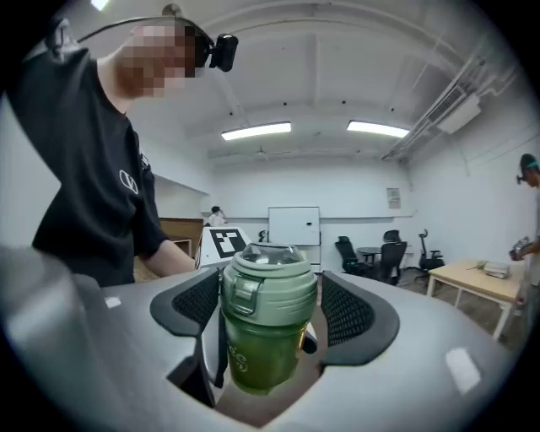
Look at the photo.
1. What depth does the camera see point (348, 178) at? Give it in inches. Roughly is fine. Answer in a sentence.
In this image, the depth of point (348, 178) is roughly 116 in.
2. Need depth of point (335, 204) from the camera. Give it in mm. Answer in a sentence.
Point (335, 204) appears at a camera distance of 2971 mm.
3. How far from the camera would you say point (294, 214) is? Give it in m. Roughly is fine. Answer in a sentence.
The camera is separated from point (294, 214) by 3.02 m.
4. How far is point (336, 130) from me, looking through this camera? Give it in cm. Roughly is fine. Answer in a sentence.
Looking through the camera, point (336, 130) is about 244 cm away.
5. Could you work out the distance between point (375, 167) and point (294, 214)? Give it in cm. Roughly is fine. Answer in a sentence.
The 3D distance between point (375, 167) and point (294, 214) comes to 265 cm.
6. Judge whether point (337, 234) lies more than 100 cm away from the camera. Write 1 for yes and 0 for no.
1
